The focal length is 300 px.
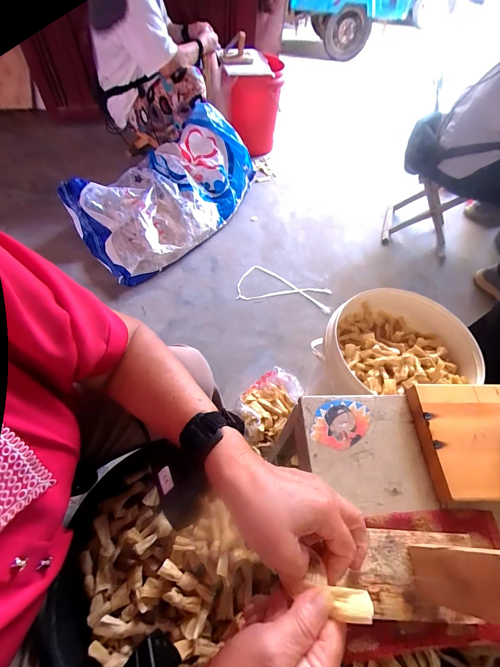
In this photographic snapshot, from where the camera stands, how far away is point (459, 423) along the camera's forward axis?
1.260 feet

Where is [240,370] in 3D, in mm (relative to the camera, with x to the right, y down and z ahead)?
(-30, 114, 927)

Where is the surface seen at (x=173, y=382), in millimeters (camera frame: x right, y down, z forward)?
(-78, 49, 308)

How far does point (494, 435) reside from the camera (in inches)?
15.02

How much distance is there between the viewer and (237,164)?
1.256 metres

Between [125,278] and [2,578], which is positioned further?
[125,278]

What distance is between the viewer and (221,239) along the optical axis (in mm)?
1241

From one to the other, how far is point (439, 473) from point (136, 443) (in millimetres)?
397

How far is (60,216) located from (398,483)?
59.56 inches

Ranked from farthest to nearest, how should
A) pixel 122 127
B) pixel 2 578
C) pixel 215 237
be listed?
pixel 122 127 → pixel 215 237 → pixel 2 578

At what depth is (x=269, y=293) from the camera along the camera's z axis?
3.658ft

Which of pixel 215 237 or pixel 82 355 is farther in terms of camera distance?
pixel 215 237

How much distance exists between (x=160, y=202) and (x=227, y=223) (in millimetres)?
294

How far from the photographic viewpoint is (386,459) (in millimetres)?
383

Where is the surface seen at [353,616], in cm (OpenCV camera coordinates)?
(7.1, 19.3, 20.6)

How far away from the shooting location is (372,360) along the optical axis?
2.115 feet

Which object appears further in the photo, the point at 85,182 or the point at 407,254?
the point at 407,254

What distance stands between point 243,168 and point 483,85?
0.845 m

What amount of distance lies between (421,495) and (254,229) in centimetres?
115.5

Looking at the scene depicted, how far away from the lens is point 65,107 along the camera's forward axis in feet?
5.085

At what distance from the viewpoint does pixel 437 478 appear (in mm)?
366

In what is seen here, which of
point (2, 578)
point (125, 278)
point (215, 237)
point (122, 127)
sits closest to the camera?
point (2, 578)

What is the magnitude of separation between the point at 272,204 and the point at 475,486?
132.4cm
